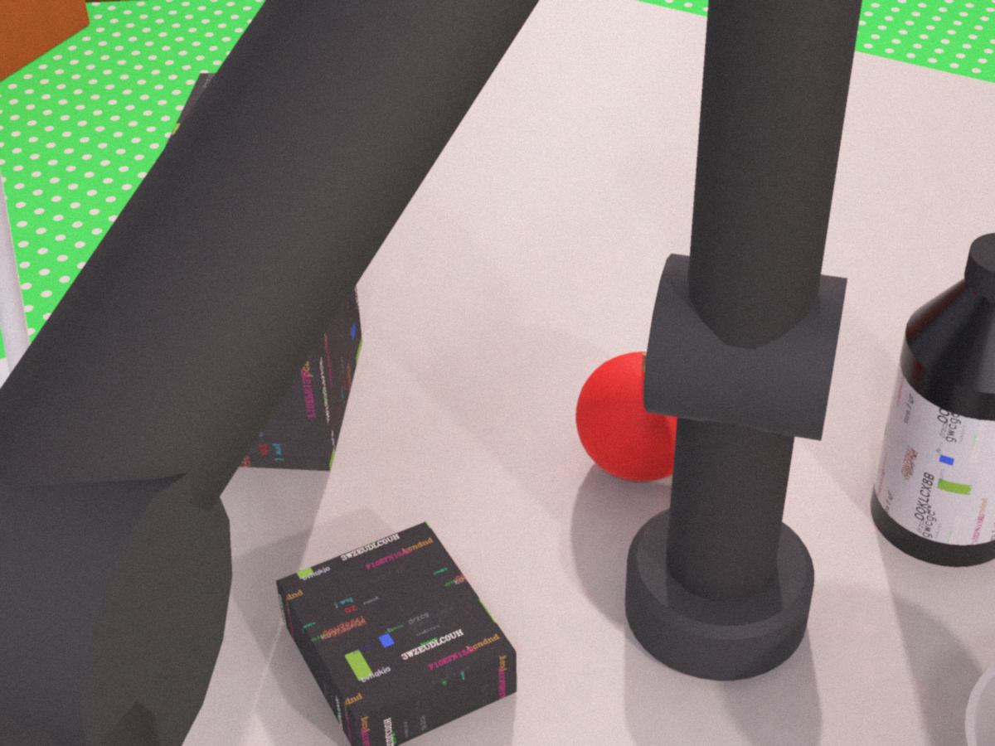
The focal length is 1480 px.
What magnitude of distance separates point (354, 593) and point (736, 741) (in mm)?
170

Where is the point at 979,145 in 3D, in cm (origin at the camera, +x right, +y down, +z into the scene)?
(30.5, -14.4, 93.9)

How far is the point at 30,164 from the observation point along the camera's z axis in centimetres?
242.6

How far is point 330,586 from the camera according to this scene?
2.084 feet

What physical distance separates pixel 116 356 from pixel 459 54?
0.291ft

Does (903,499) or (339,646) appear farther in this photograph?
(903,499)

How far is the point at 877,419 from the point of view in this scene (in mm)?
749

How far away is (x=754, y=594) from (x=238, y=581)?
0.232 meters

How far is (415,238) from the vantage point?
876 mm

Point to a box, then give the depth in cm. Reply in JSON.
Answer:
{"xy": [396, 638], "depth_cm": 61.3}

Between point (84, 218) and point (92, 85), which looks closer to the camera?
point (84, 218)

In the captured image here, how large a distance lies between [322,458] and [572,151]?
1.038 feet

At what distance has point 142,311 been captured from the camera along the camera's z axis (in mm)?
271

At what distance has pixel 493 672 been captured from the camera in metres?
0.609

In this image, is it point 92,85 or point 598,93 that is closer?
point 598,93

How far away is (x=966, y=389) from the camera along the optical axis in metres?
0.608

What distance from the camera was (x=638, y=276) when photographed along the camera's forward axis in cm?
84.3

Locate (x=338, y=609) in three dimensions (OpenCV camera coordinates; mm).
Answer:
(-67, 100, 625)
